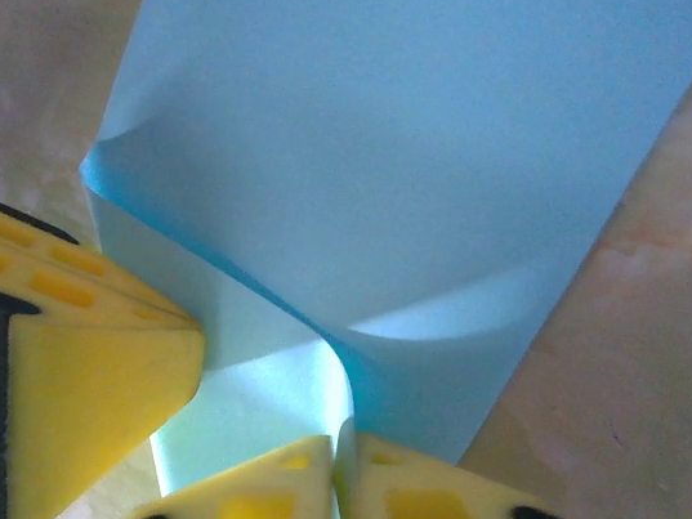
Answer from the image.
* **depth of the point at column 291, row 174 (inches):** 4
* **the point at column 343, row 459 distance from viewpoint (inches):** 3
* **the point at column 272, row 287 distance to camera (inches):** 4
* **depth to the point at column 516, row 54 (inches):** 3
* **viewer distance to the point at column 318, row 116 (inches):** 4
* **depth to the point at column 36, row 383 (inches):** 3
